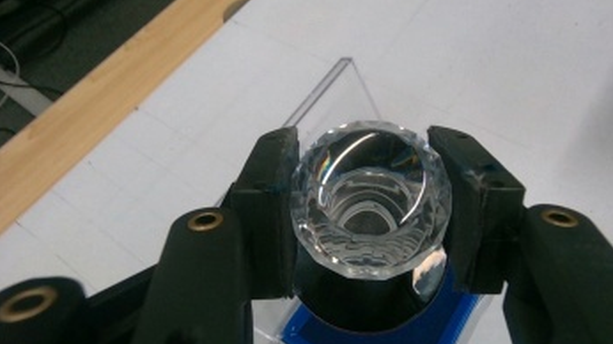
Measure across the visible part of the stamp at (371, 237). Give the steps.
Actual size: about 6.0 cm
Edges: (371, 121), (371, 332)
Size in pixels = 332 - 121 = 211 px
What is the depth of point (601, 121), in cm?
27.3
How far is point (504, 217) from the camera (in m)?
0.081
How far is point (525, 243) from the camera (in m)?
0.076
